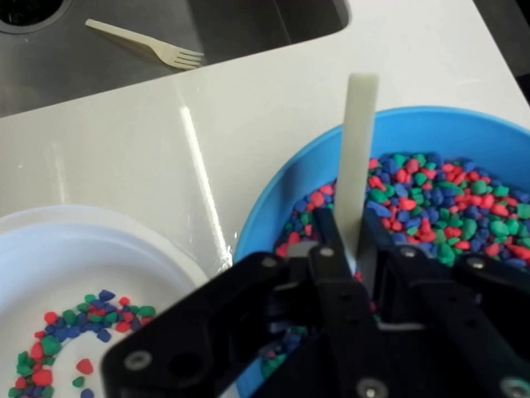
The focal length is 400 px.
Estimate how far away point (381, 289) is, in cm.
13.6
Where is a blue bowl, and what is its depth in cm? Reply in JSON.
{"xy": [465, 125], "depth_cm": 18.7}
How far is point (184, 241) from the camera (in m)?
0.233
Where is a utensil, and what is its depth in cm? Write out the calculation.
Location: (357, 143)
Opposite edges: (339, 163), (367, 167)
Size in the image = sqrt((367 - 339)^2 + (167 - 163)^2) = 28 px
True size ≈ 1.1 cm
Distance = focal length * true size / size in the image = 400 * 1.1 / 28 = 15.7 cm
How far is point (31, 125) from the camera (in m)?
0.251
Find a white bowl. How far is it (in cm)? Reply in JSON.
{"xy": [79, 219], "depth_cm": 18.1}
